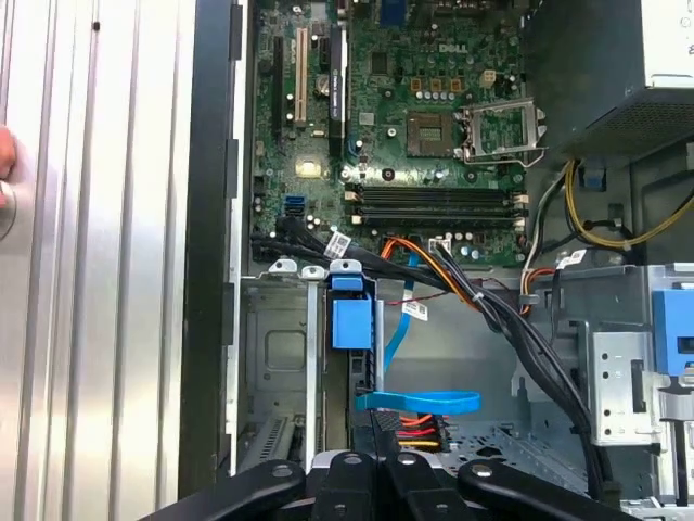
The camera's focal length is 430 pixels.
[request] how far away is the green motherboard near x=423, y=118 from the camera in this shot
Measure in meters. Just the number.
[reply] 0.39
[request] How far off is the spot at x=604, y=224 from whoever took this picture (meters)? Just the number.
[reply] 0.40
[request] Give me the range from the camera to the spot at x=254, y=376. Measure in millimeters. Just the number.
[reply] 378
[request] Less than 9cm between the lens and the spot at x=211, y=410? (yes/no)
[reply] No.
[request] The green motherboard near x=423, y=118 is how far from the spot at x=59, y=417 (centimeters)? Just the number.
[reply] 42
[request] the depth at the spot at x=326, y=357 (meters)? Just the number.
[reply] 0.24
